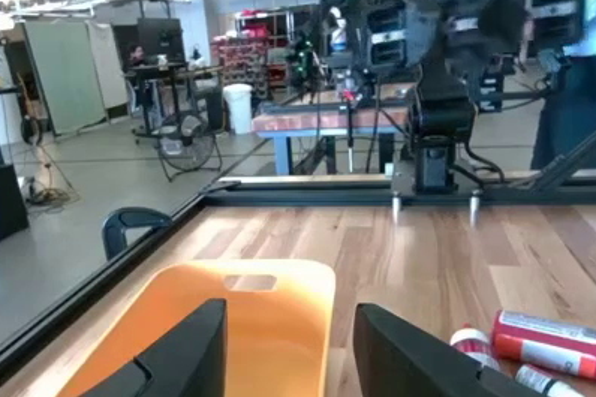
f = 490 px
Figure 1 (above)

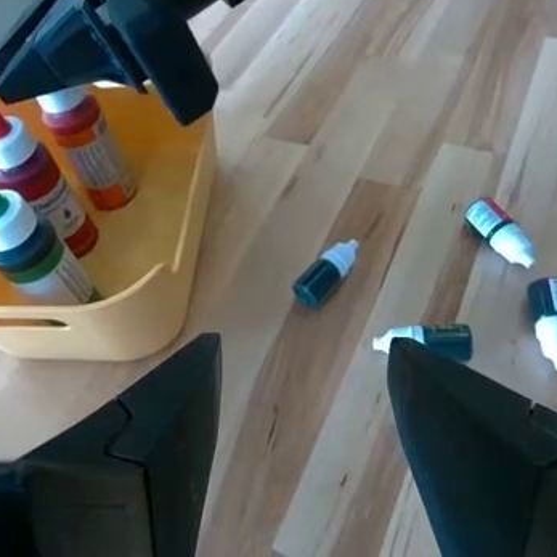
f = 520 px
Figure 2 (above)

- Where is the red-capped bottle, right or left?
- left
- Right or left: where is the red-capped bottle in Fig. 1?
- right
